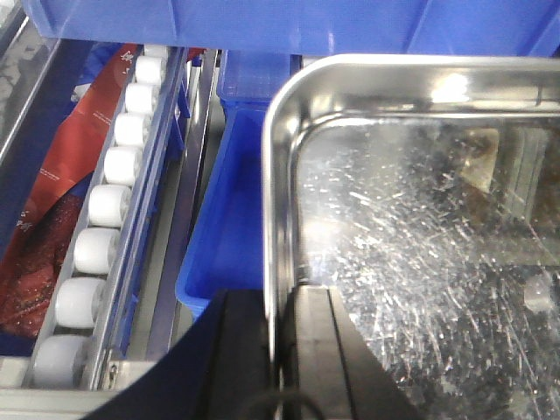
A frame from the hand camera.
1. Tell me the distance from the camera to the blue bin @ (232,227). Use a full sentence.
The blue bin @ (232,227) has a depth from the camera of 77 cm.
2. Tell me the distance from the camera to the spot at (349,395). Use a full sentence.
The spot at (349,395) has a depth from the camera of 7 cm.
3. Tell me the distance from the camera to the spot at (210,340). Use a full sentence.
The spot at (210,340) has a depth from the camera of 9 cm.
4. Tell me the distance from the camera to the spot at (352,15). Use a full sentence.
The spot at (352,15) has a depth from the camera of 34 cm.
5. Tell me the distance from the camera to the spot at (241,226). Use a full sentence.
The spot at (241,226) has a depth from the camera of 77 cm.
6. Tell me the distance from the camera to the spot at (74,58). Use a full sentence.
The spot at (74,58) has a depth from the camera of 39 cm.
